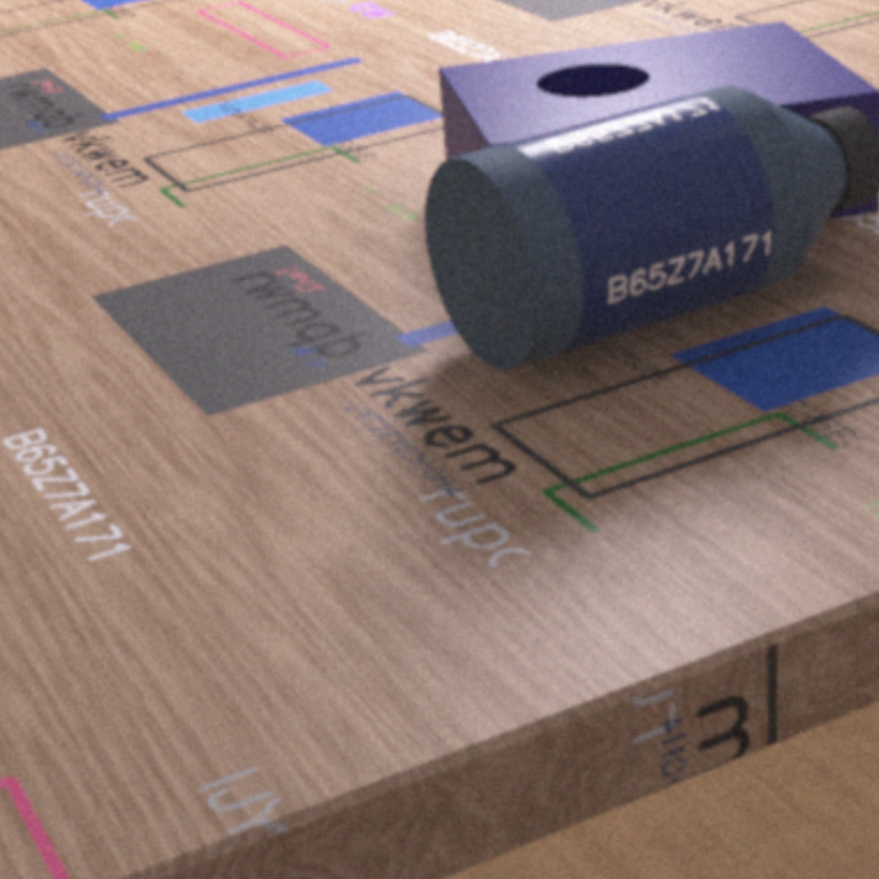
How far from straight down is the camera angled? about 62 deg
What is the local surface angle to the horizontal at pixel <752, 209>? about 77 deg
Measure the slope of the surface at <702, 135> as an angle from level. about 30 deg
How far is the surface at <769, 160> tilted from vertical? about 35 deg
